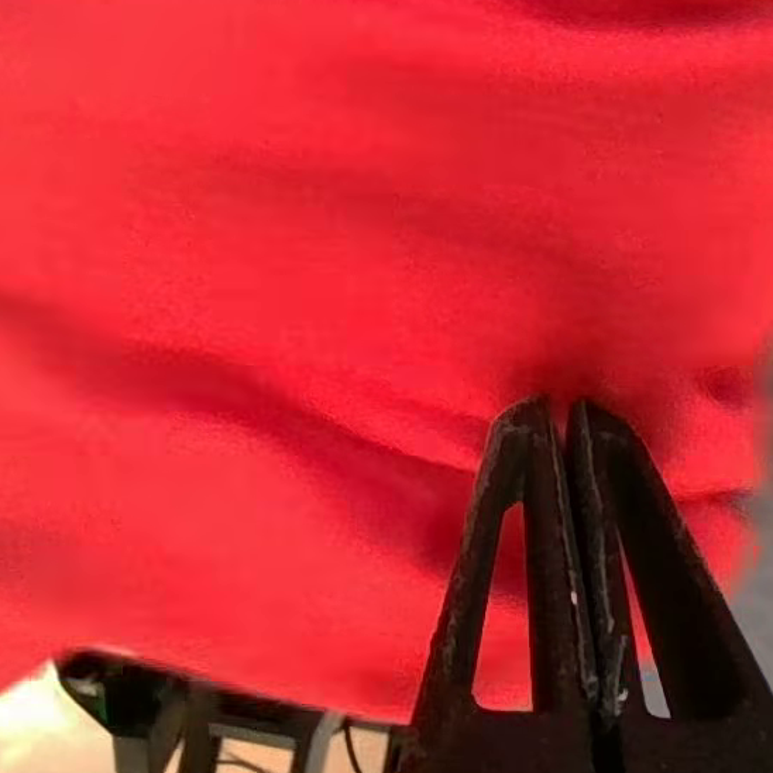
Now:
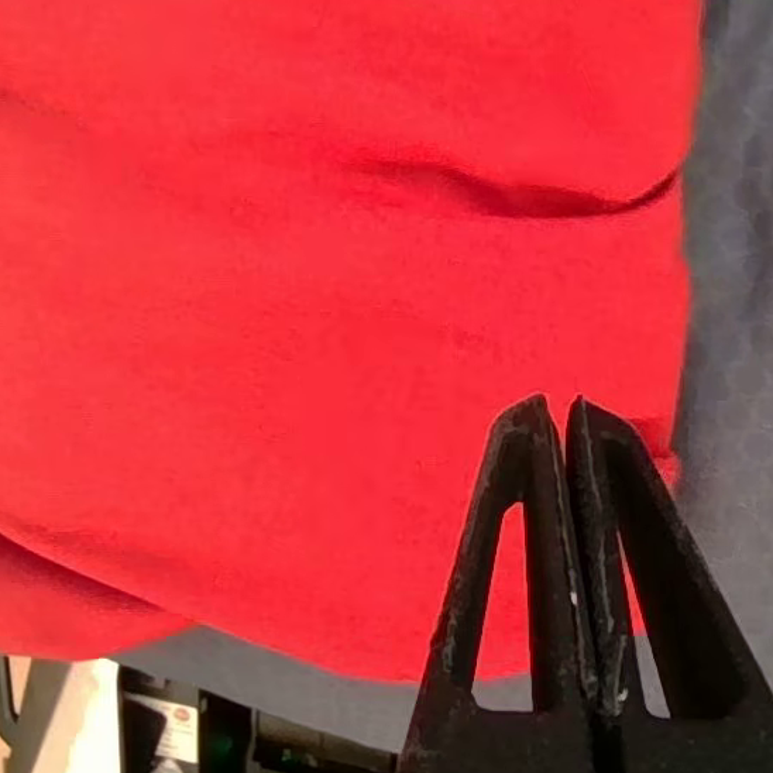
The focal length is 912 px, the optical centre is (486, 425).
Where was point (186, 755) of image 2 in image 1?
hidden
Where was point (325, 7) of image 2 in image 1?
out of view
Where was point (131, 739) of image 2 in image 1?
hidden
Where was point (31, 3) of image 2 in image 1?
out of view
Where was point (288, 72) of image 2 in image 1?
out of view
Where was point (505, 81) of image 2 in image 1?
out of view
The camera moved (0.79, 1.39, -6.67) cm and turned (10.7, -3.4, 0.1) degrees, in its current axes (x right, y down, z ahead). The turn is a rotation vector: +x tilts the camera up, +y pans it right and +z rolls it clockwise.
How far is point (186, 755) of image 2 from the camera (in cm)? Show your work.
In image 1: hidden, so can't triangulate
Depth ≈ 78.3 cm
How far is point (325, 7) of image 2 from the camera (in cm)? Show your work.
In image 1: out of view, so can't triangulate
Depth ≈ 14.7 cm
